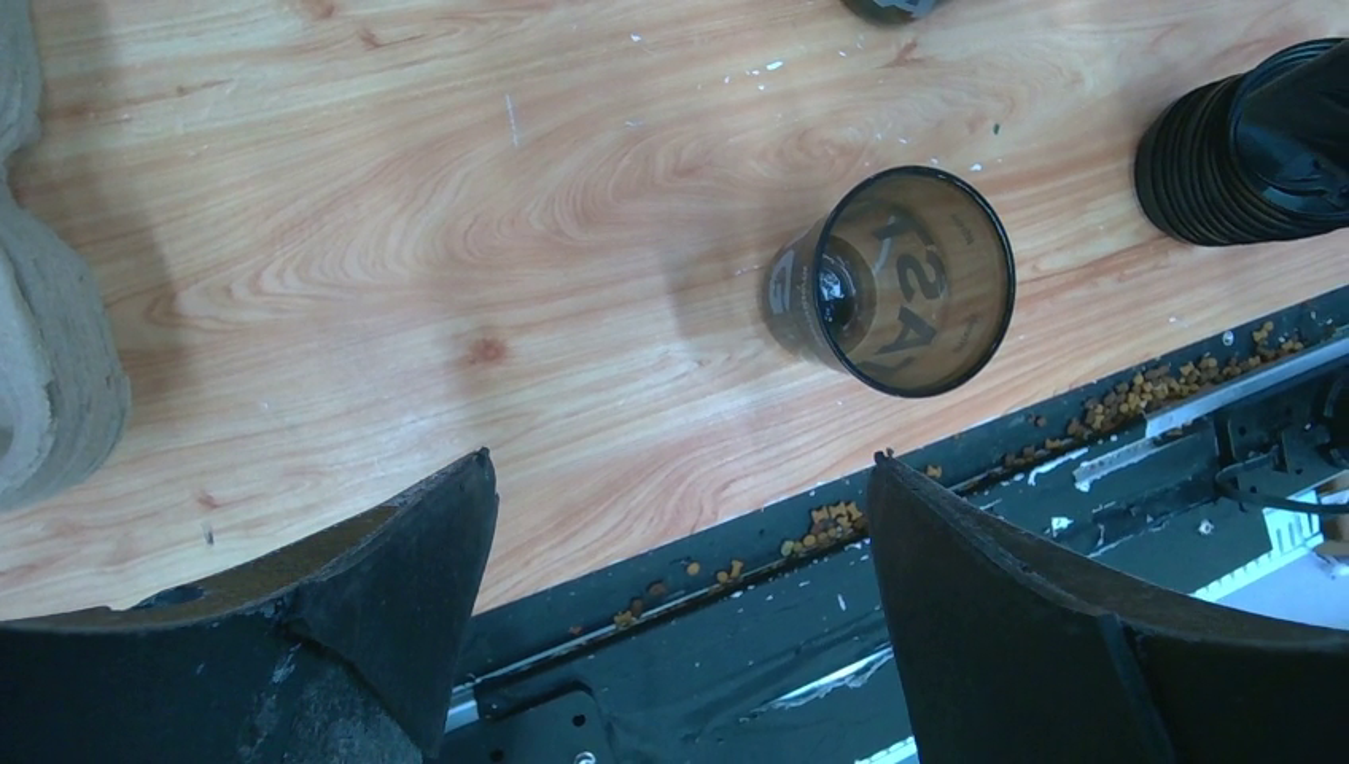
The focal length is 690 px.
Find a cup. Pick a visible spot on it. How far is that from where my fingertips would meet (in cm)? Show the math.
Where the fingertips would meet: at (680, 469), depth: about 14.9 cm
Cup: at (891, 282), depth: about 33.1 cm
Ahead = object depth - fingertip depth = 33.1 - 14.9 = 18.2 cm
Right of the fingertips: about 10.0 cm
Down from the fingertips: about -6.8 cm
Total distance = sqrt(ahead^2 + right^2 + down^2) = sqrt(18.2^2 + 10.0^2 + (-6.8)^2) = 21.9 cm
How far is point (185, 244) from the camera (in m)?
0.28
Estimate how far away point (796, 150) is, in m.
0.35
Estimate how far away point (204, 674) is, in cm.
5.7
